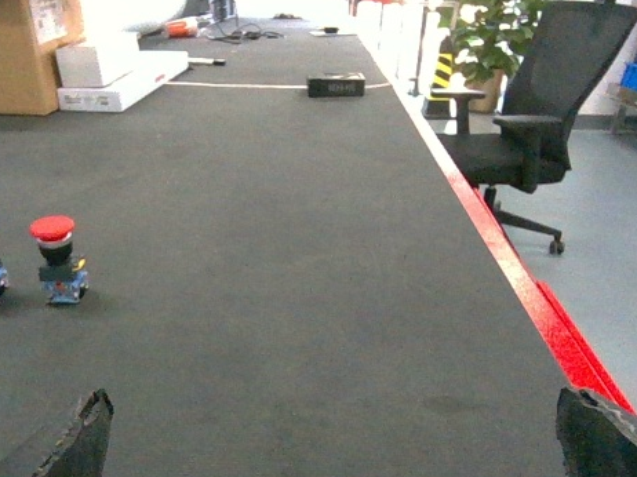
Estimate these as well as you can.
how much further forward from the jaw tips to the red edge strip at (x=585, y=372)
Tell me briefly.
About 0.287 metres, forward only.
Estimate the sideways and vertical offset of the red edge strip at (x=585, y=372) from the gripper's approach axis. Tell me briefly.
Move 0.237 metres right and 0.219 metres down.
